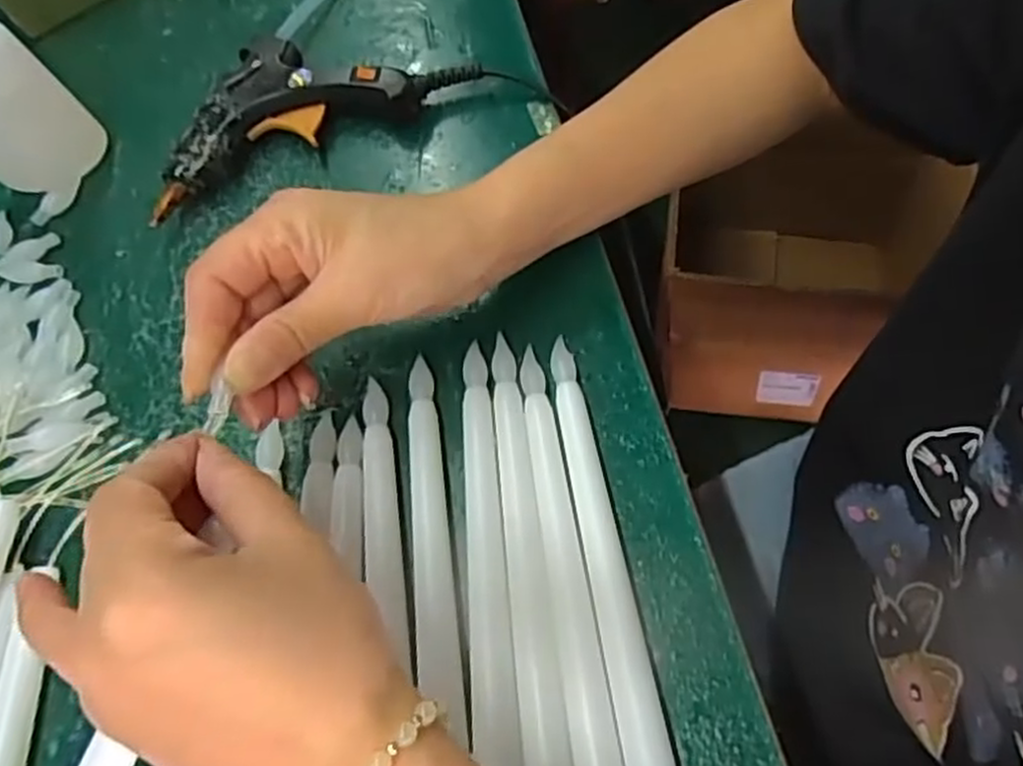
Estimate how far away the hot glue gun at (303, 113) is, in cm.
40.6
